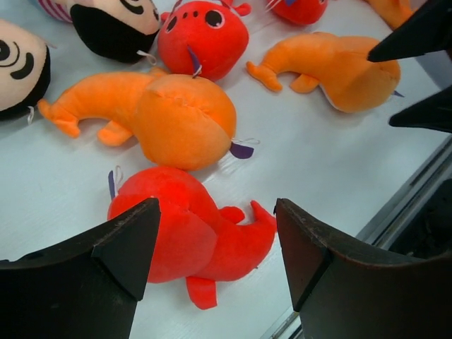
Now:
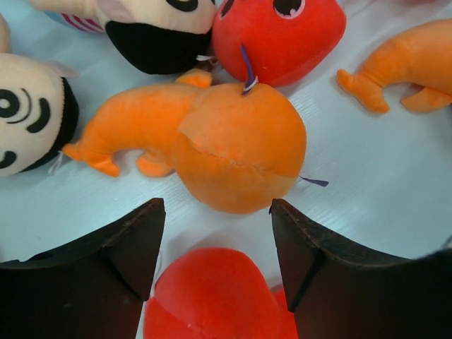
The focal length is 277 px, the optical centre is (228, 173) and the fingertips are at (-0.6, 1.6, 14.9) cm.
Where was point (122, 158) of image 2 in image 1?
[85, 129]
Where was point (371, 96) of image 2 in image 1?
[269, 78]
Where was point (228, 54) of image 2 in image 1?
[175, 55]
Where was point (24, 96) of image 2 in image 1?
[14, 47]
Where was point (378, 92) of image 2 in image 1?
[273, 75]
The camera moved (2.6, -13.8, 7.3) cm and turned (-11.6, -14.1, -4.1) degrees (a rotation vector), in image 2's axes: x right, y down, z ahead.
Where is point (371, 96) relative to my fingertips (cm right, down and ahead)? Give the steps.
In image 1: (269, 78)
Lens distortion: small
With the camera's turn undone = (269, 78) rotated by (11.6, 14.1, 4.1) degrees = (362, 5)
Disparity in y = 5 - 96 = -91 px
Pixels from centre = 5 - 173 = -168 px
Depth = (focal length * move down - pixels from centre * move ahead) / disparity = (277 * (-13.8) - (-168) * 7.3) / (-91) = (-3822.6 - (-1226.4)) / (-91) = -2596.2 / (-91) = 28.5 cm
Right of the camera ~ 14.9 cm
Down from the camera ~ -8.0 cm
Offset = (right, down, depth) - fingertips = (14.9, -8.0, 28.5) - (-0.6, 1.6, 14.9) = (15.5, -9.6, 13.6) cm
Between the fingers? no
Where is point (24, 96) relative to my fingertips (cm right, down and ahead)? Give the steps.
In image 1: (14, 47)
Lens distortion: small
With the camera's turn undone = (14, 47) rotated by (11.6, 14.1, 4.1) degrees = (100, -16)
Disparity in y = -16 - 96 = -112 px
Pixels from centre = -16 - 173 = -189 px
Depth = (focal length * move down - pixels from centre * move ahead) / disparity = (277 * (-13.8) - (-189) * 7.3) / (-112) = (-3822.6 - (-1379.7)) / (-112) = -2442.9 / (-112) = 21.8 cm
Right of the camera ~ -16.2 cm
Down from the camera ~ -6.1 cm
Offset = (right, down, depth) - fingertips = (-16.2, -6.1, 21.8) - (-0.6, 1.6, 14.9) = (-15.6, -7.7, 6.9) cm
Between the fingers? no
